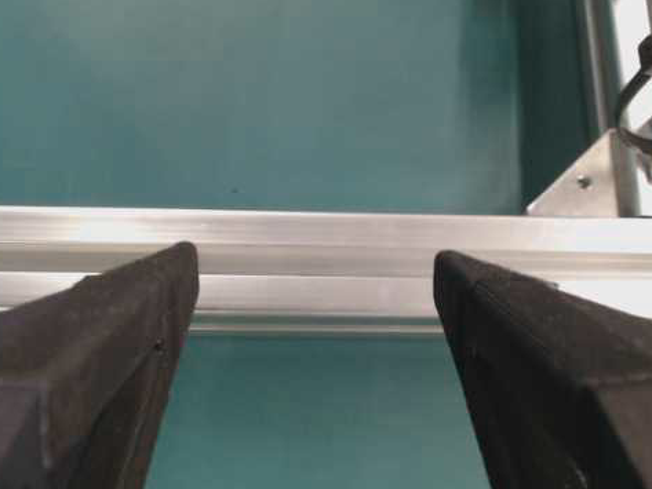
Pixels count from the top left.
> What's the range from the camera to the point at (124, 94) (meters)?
0.280 m.
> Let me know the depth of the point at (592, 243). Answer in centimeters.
I'd say 24.8 cm.
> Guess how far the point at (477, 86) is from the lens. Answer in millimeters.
The camera is 292 mm from the point at (477, 86).
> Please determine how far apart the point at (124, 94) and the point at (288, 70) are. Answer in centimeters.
Roughly 5.4 cm.
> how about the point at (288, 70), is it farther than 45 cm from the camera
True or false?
False
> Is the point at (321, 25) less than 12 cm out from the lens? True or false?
False
